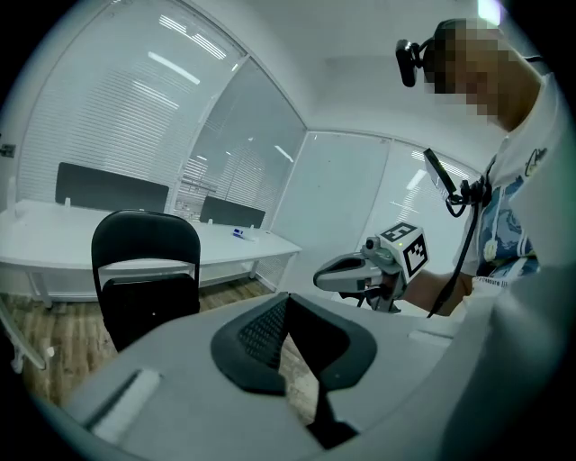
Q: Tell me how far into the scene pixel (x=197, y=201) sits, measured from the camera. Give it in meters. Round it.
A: Maybe 1.00 m.
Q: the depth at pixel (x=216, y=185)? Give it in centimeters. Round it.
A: 109 cm.
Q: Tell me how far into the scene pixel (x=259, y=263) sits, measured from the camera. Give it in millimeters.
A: Depth: 1948 mm.
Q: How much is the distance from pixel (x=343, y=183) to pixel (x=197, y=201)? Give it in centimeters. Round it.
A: Somewhere around 151 cm.
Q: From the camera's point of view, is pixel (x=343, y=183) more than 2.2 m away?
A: No.
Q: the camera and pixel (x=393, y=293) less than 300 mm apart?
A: Yes.
